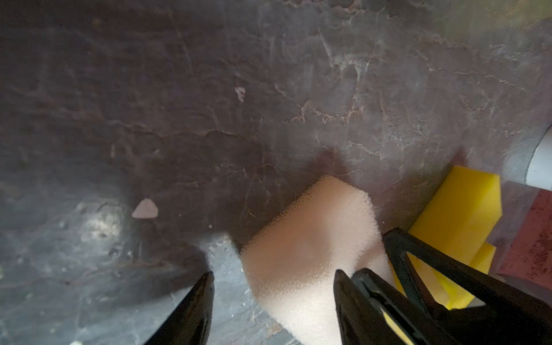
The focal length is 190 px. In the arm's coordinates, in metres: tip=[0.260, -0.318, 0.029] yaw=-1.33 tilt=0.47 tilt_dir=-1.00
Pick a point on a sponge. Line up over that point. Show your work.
Sponge: at (323, 236)
Going straight down, the gripper lands at: (272, 283)
Gap right in the picture ≈ 0.026 m
Gap up in the picture ≈ 0.019 m
Picture right, in the arm's axes = (cos(yaw), sin(yaw)) = (cos(-1.33), sin(-1.33)) = (0.238, -0.971)
Picture up, in the arm's axes = (-sin(yaw), cos(yaw)) = (0.971, 0.238)
Move = gap right × picture right + gap up × picture up = 0.026 × (0.238, -0.971) + 0.019 × (0.971, 0.238) = (0.025, -0.021) m
Target = tip + move = (0.260, -0.318) + (0.025, -0.021) = (0.285, -0.339) m
Length of the move = √(0.025² + (-0.021)²) = 0.033 m
Lined up before the move (within 0.02 m)? 0.033 ≥ 0.02, so no
